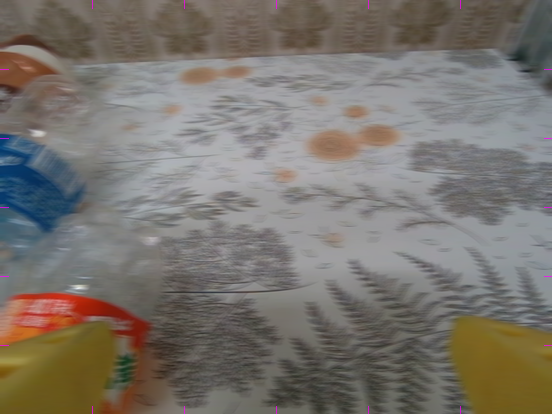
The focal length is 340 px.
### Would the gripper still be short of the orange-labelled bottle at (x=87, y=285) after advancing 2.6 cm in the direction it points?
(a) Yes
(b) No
(a) Yes

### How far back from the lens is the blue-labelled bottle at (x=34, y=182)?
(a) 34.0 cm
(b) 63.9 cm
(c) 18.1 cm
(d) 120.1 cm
(c) 18.1 cm

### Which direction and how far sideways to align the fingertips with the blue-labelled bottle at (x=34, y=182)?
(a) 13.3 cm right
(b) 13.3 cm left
(b) 13.3 cm left

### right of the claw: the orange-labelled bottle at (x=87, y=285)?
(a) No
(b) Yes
(a) No

